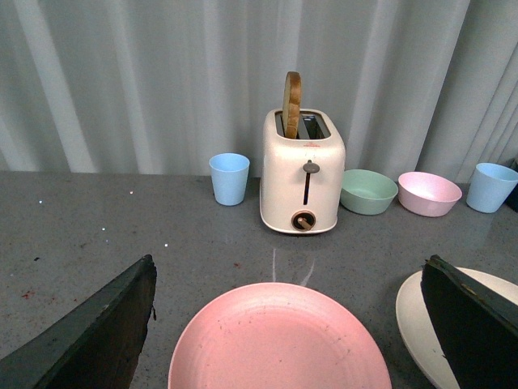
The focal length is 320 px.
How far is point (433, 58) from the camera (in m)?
0.58
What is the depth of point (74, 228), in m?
0.56
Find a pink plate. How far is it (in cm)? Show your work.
Pixel: (270, 335)
Endpoints: (181, 335), (370, 335)
Size in pixels = 370 − 181 = 189 px
Physical size ≈ 21.7 cm
Depth = focal length × physical size ÷ size in pixels = 320 × 21.7 ÷ 189 = 36.7 cm
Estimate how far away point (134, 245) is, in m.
0.53
